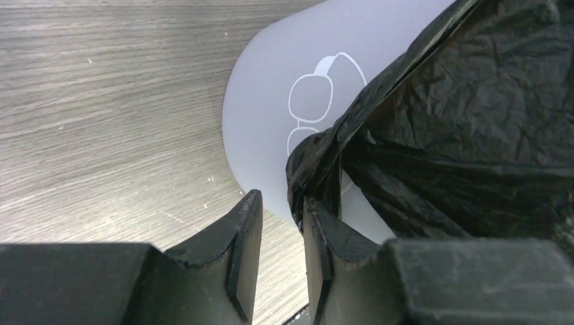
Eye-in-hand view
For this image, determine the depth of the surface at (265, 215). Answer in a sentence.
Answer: It's roughly 11 in from the lens.
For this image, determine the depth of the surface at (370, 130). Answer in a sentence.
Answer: It's roughly 8 in from the lens.
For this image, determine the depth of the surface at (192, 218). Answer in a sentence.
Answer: It's roughly 9 in from the lens.
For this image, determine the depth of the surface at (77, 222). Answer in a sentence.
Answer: It's roughly 7 in from the lens.
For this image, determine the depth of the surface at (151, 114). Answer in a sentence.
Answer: It's roughly 8 in from the lens.
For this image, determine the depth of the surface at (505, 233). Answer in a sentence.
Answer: It's roughly 7 in from the lens.
